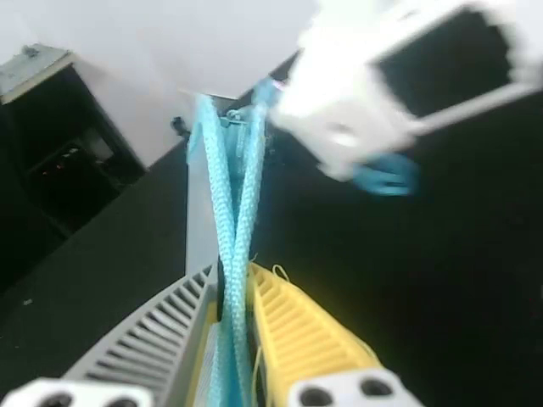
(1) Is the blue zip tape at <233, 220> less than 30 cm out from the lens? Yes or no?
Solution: Yes.
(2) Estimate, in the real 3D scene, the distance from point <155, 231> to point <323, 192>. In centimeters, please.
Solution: Approx. 18.4 cm.
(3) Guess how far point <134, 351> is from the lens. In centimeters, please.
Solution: Approx. 8.5 cm.
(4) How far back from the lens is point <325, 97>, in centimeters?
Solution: Approx. 12.7 cm.
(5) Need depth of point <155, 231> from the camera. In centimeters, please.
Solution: Approx. 41.1 cm.
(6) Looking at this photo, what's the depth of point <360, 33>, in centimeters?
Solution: Approx. 11.7 cm.
